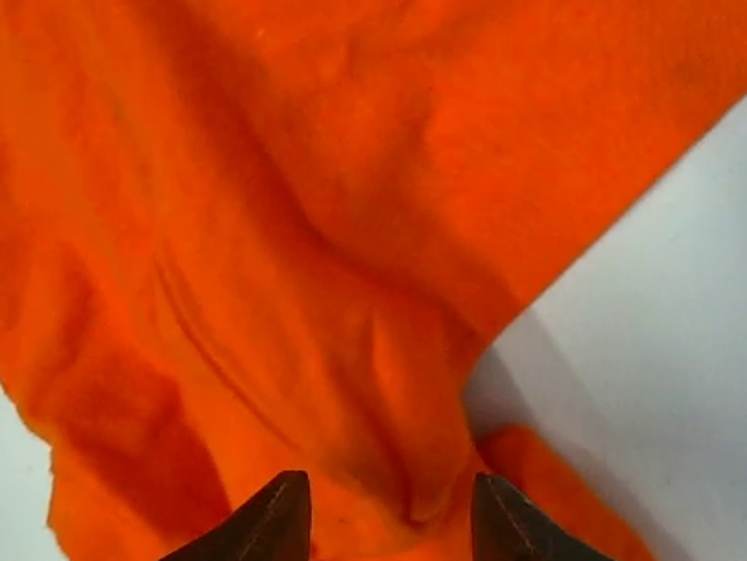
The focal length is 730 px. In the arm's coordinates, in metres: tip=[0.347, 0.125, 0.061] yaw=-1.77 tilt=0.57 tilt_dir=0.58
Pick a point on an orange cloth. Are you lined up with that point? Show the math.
Orange cloth: pixel (240, 196)
Where the gripper would land: (436, 428)
Error right in the image ~ -0.050 m
Error up in the image ~ 0.050 m
Image right, in the arm's axes = (cos(yaw), sin(yaw)) = (cos(-1.77), sin(-1.77)) = (-0.198, -0.980)
Image up, in the arm's axes = (-sin(yaw), cos(yaw)) = (0.980, -0.198)
Move = error right * image right + error up * image up = -0.050 * (-0.198, -0.980) + 0.050 * (0.980, -0.198) = (0.059, 0.039) m
New position = tip + move = (0.347, 0.125) + (0.059, 0.039) = (0.406, 0.164) m
Length of the move = sqrt(0.059**2 + 0.039**2) = 0.071 m
Lined up (within 0.02 m)? 0.071 >= 0.02, so no
